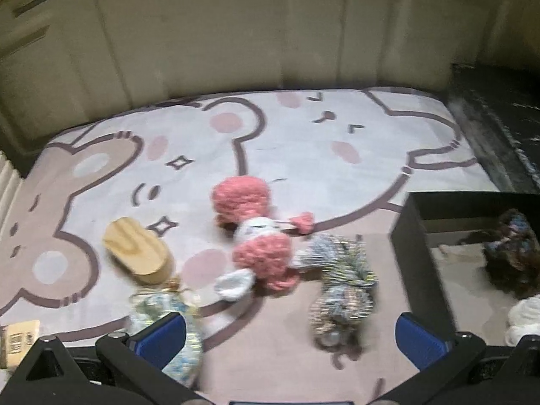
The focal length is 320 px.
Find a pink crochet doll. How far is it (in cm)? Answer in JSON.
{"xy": [257, 237], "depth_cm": 27.1}
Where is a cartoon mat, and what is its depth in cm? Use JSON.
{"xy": [291, 135], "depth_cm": 41.3}
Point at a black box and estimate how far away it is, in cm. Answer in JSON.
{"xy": [419, 271], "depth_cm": 26.4}
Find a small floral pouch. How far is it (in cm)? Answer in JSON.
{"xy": [158, 303], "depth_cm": 25.1}
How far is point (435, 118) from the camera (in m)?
0.452
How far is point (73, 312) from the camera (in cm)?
28.1
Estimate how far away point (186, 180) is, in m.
0.370
